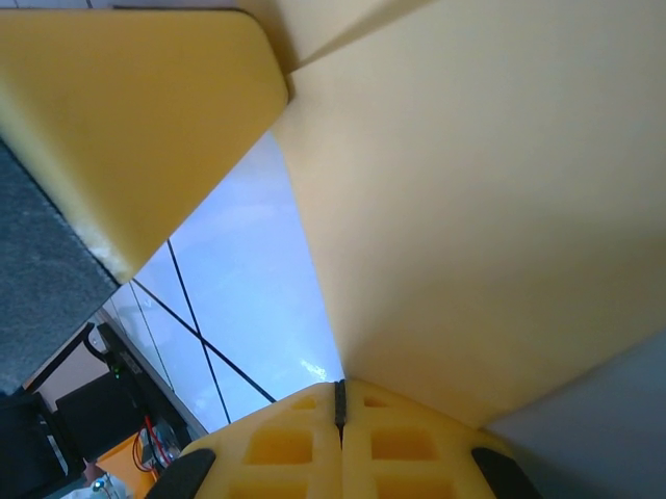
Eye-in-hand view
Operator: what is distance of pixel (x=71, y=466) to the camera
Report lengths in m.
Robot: 0.323 metres
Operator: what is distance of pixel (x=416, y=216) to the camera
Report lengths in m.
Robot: 0.061 metres
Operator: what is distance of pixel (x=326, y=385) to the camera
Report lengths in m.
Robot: 0.088 metres
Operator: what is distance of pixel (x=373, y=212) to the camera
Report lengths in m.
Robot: 0.068 metres
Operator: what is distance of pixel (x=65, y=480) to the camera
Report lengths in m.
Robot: 0.313 metres
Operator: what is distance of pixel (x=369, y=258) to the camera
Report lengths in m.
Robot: 0.073 metres
